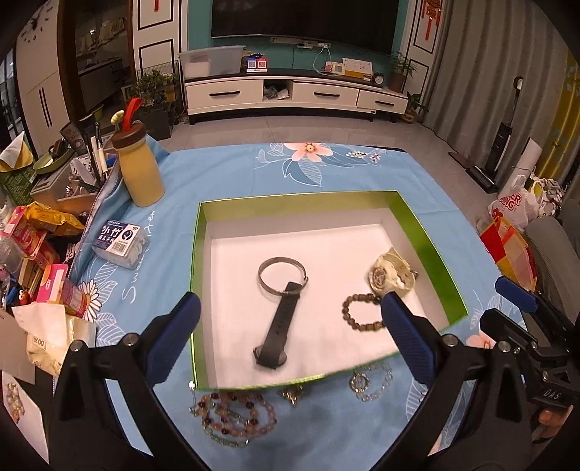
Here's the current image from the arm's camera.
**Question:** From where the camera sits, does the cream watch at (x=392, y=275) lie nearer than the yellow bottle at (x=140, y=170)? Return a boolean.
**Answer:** True

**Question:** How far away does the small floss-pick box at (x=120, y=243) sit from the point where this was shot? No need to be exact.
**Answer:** Roughly 10 inches

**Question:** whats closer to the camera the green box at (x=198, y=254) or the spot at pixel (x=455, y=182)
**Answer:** The green box at (x=198, y=254)

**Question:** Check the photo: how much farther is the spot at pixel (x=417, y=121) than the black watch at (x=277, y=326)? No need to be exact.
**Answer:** Roughly 80 inches

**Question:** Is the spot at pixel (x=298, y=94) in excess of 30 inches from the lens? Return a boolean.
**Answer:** True

